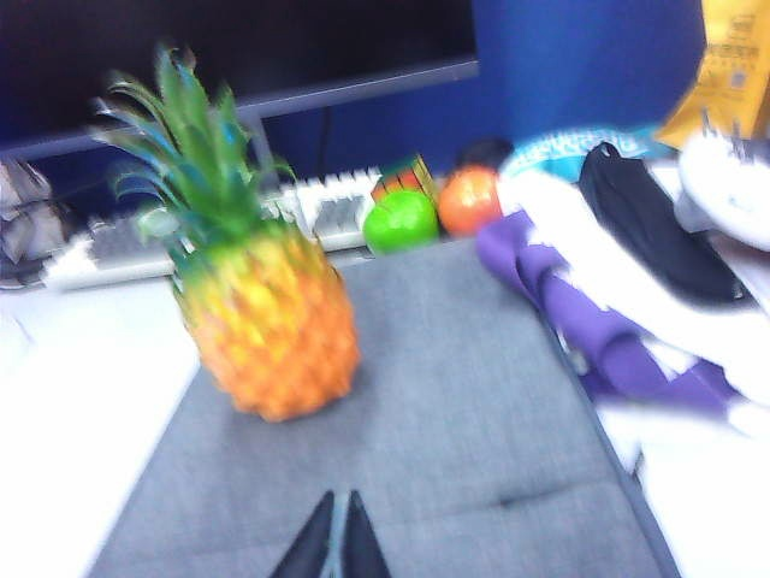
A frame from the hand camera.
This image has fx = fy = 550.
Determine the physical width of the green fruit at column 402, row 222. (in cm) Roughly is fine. roughly 7 cm
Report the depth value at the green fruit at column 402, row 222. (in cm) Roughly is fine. roughly 54 cm
